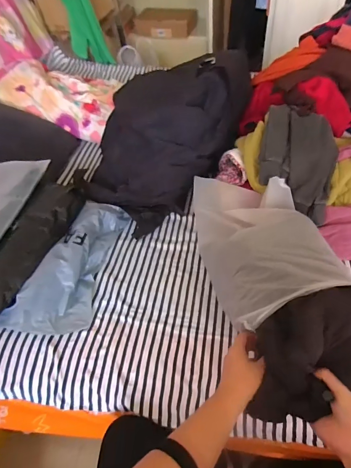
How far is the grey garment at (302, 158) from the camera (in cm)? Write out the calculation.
Endpoints: (317, 114), (317, 226)
Actual size: about 30.4 cm
Size in the image = 226 - 114 = 112 px
Focal length: about 300 px
Depth = focal length * actual size / size in the image = 300 * 30.4 / 112 = 81.4 cm
